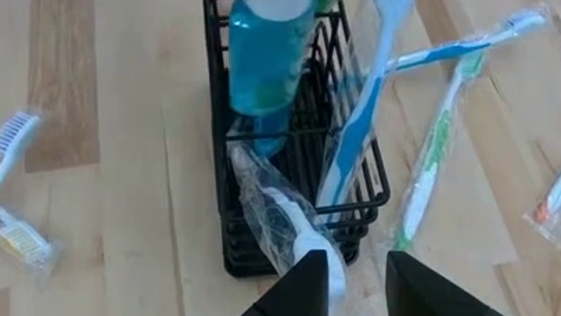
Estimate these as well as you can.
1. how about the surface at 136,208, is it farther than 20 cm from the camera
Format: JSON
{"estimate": true}
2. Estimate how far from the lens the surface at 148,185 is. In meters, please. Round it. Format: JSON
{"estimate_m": 0.30}
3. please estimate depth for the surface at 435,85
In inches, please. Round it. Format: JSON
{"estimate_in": 14}
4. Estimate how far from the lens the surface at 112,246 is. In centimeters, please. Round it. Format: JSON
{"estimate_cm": 28}
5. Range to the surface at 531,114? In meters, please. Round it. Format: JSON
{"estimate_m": 0.34}
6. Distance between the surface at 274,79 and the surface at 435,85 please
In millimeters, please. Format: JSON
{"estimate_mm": 214}
